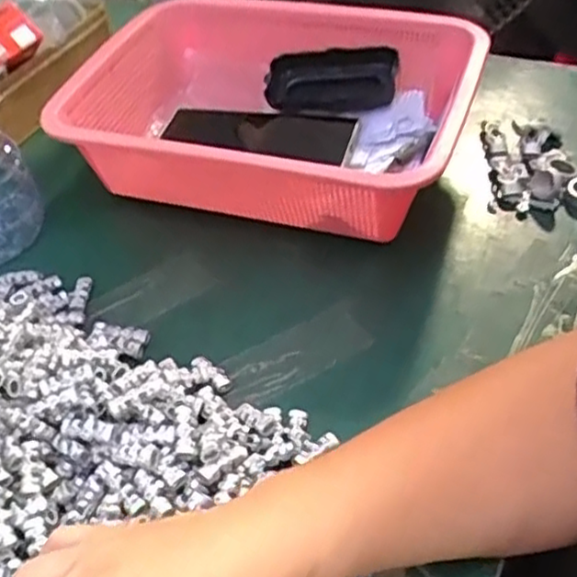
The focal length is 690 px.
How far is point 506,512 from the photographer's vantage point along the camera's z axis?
0.989ft

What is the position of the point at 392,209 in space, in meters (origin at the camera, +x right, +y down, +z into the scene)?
(0.068, -0.052, 0.454)

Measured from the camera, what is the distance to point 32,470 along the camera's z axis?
35.3 cm

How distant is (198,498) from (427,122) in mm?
372

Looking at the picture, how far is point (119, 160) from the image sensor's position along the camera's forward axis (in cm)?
50.3

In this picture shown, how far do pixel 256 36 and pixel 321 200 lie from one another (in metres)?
0.234

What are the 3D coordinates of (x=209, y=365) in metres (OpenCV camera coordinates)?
(-0.049, 0.048, 0.429)

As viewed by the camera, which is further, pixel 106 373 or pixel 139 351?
pixel 139 351

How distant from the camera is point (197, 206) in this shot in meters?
0.534

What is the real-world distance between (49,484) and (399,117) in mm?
381

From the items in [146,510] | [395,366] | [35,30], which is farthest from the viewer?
[35,30]

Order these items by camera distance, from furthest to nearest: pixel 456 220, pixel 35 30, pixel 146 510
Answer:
pixel 35 30 → pixel 456 220 → pixel 146 510

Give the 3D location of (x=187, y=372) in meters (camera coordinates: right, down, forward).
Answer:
(-0.062, 0.051, 0.418)

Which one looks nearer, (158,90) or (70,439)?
(70,439)

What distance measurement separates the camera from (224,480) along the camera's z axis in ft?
1.161

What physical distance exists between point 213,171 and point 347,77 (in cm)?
18.8

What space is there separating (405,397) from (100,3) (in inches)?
19.48

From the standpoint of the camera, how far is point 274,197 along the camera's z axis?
1.604ft

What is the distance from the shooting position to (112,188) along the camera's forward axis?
54.5cm

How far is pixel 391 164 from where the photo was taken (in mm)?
526

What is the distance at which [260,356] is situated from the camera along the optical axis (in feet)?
1.479

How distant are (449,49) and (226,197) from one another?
20.3cm

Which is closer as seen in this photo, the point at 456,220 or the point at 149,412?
the point at 149,412
